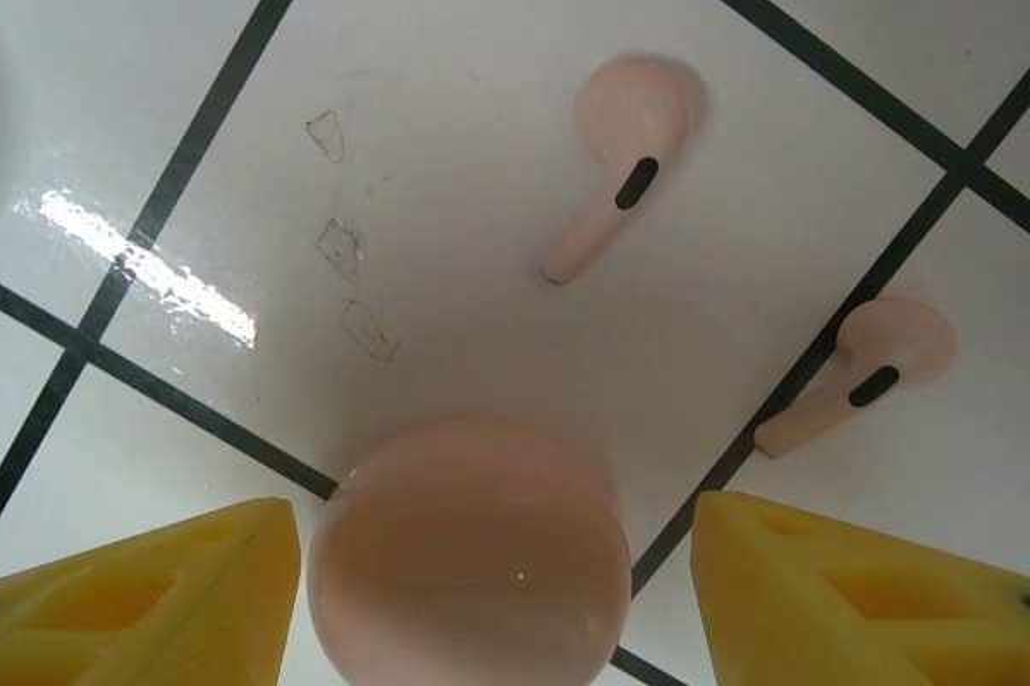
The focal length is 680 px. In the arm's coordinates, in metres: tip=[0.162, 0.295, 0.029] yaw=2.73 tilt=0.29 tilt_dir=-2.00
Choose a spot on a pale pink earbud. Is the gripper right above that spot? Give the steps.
Pale pink earbud: pixel (630, 105)
Where the gripper would land: (493, 514)
Error right in the image ~ 0.020 m
Error up in the image ~ 0.058 m
Image right, in the arm's axes = (cos(yaw), sin(yaw)) = (cos(2.73), sin(2.73)) = (-0.916, 0.400)
Image up, in the arm's axes = (-sin(yaw), cos(yaw)) = (-0.400, -0.916)
Move = error right * image right + error up * image up = 0.020 * (-0.916, 0.400) + 0.058 * (-0.400, -0.916) = (-0.042, -0.045) m
Goal = tip + move = (0.162, 0.295) + (-0.042, -0.045) = (0.120, 0.250) m
Distance to move = sqrt((-0.042)**2 + (-0.045)**2) = 0.062 m
Lined up (within 0.02 m)? 0.062 >= 0.02, so no
